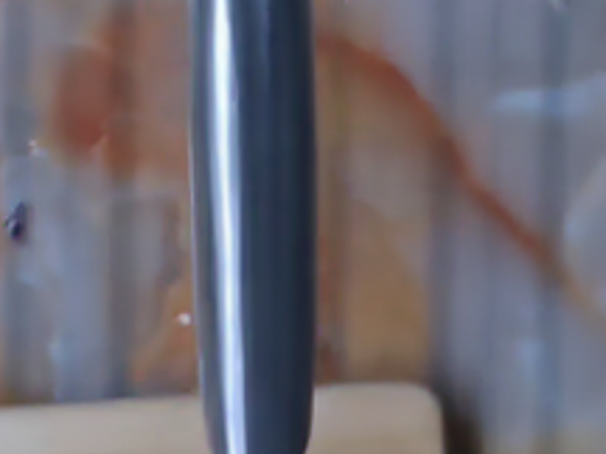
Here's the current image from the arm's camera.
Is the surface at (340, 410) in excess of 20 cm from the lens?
yes
